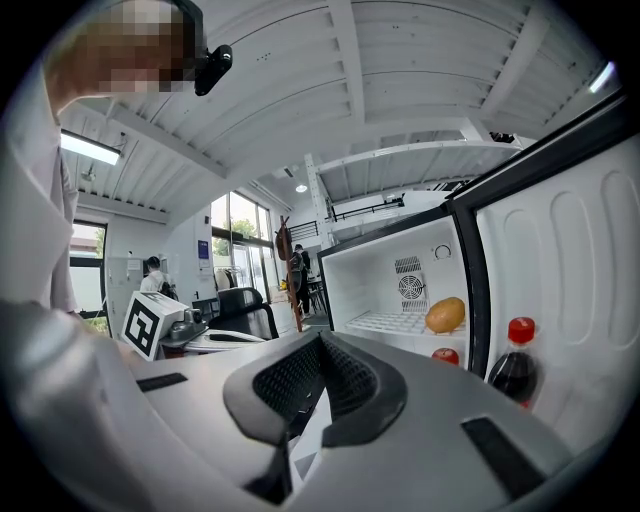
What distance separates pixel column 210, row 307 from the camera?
2.965 metres
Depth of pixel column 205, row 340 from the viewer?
0.150 metres
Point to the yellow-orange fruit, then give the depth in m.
column 445, row 314, 0.245 metres
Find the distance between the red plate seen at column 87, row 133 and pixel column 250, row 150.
can't see any red plate
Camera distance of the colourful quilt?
not visible
